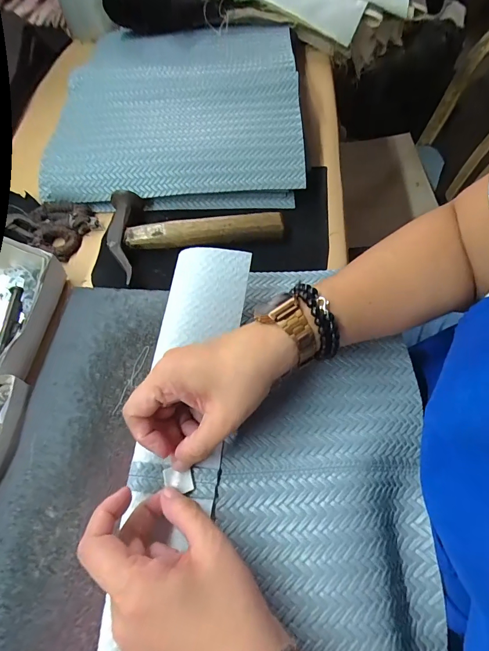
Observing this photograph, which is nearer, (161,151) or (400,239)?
(400,239)

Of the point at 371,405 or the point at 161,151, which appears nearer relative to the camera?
the point at 371,405

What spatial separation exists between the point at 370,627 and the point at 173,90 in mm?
607

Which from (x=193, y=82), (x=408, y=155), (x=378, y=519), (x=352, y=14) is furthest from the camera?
(x=408, y=155)

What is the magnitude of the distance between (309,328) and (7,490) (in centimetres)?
26.8

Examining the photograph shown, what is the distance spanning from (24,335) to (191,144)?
0.963 ft

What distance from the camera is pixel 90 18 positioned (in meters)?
0.68

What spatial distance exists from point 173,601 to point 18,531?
15.1 centimetres

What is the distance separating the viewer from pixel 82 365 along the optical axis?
33.0 cm

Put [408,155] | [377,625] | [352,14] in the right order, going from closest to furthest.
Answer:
[377,625]
[352,14]
[408,155]

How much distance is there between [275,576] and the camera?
0.24m

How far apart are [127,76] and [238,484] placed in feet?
1.80

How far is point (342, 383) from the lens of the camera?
1.021 feet

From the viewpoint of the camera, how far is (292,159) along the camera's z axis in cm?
43.2

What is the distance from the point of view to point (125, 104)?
0.49 metres

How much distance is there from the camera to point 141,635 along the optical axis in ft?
0.61

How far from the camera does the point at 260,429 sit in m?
0.29

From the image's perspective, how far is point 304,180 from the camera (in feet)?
1.41

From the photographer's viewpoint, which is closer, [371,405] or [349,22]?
[371,405]

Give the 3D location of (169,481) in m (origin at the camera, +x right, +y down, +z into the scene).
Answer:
(-0.055, 0.116, 0.266)

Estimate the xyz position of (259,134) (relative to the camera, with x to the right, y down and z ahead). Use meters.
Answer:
(0.019, -0.240, 0.450)

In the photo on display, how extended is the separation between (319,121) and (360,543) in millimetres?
535

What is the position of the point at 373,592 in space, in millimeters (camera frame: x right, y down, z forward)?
(83, 173, 232)
